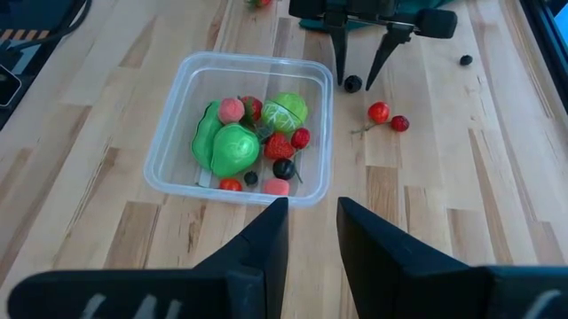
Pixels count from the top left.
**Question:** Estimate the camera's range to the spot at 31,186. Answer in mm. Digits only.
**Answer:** 328

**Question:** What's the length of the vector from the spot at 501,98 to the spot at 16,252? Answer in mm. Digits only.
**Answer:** 622

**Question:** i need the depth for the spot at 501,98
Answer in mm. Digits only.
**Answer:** 402

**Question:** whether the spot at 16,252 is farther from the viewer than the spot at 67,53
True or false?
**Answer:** False

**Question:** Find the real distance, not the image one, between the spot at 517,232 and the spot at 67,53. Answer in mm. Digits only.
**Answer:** 641

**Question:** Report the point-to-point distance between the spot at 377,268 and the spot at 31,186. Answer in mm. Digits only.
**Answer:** 409

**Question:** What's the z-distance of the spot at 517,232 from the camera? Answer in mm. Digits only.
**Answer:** 316

